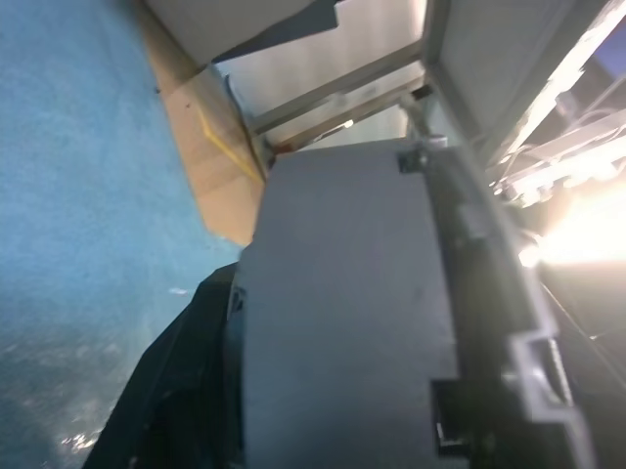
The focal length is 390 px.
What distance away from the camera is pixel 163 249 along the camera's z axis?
0.819 feet

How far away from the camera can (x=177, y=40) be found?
0.541 m

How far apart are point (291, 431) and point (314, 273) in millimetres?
23

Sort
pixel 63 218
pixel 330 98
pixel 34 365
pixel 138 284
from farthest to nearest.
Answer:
pixel 330 98 > pixel 138 284 > pixel 63 218 > pixel 34 365

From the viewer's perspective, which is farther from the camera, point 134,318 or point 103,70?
point 103,70

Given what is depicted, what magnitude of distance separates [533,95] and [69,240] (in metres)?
0.599

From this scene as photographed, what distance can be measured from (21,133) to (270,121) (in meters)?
0.784

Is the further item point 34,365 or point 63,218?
point 63,218

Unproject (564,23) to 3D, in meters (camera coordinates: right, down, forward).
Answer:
(0.281, -0.245, 0.434)

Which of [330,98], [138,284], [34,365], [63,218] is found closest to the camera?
[34,365]

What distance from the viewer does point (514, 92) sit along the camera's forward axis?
58.7cm

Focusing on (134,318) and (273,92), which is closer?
(134,318)

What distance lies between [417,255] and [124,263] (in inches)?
7.23

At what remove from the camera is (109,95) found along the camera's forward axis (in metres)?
0.274

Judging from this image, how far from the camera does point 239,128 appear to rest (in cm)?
73.8

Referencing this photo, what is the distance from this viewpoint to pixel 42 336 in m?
0.137

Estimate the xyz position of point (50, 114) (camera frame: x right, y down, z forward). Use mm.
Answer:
(-140, -66, 200)

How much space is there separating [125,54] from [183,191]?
140 millimetres

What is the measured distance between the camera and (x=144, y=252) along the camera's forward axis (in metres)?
0.226

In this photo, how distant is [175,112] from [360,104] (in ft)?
2.116

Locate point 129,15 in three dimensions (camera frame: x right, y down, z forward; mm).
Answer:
(-197, -237, 401)

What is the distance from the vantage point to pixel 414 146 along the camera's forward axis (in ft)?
0.243

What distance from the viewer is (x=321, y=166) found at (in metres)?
0.074
